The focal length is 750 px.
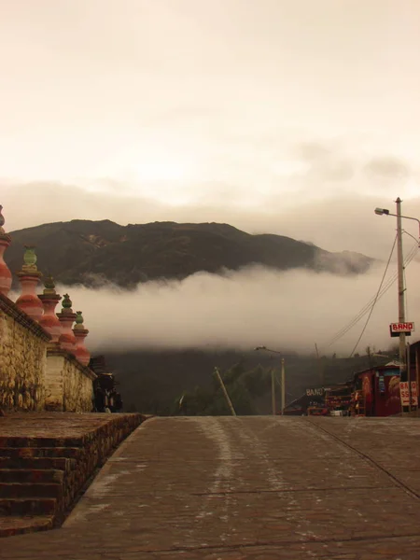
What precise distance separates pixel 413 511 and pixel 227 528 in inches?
87.5

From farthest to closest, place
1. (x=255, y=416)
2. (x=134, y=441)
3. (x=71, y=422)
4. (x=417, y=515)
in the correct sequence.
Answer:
(x=255, y=416) > (x=134, y=441) > (x=71, y=422) > (x=417, y=515)

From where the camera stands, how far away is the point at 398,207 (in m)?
36.7

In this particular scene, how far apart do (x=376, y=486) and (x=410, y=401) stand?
2472 centimetres

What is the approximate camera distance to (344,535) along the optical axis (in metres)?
7.25

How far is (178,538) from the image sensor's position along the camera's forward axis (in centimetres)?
727

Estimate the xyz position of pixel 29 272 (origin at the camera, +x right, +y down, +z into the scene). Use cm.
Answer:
(-424, -19, 1755)

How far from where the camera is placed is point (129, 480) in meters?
10.3

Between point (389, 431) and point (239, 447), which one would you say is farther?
point (389, 431)

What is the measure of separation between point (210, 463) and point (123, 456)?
62.7 inches

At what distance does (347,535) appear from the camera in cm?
725

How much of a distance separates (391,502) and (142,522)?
295 cm

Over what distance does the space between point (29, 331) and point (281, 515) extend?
929 cm

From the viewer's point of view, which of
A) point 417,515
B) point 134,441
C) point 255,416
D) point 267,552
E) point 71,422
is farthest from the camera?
point 255,416

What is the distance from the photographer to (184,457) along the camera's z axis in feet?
39.8

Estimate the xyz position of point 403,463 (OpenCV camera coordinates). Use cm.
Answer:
(301, 285, 1163)

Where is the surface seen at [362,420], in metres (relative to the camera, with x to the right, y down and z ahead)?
(4.00, 3.68, 19.59)

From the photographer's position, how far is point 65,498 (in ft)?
28.3

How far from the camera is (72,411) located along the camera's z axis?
21328mm

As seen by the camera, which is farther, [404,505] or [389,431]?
[389,431]

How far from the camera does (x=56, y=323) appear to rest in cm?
1984

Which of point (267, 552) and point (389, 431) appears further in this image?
point (389, 431)

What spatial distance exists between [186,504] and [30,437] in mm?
2139
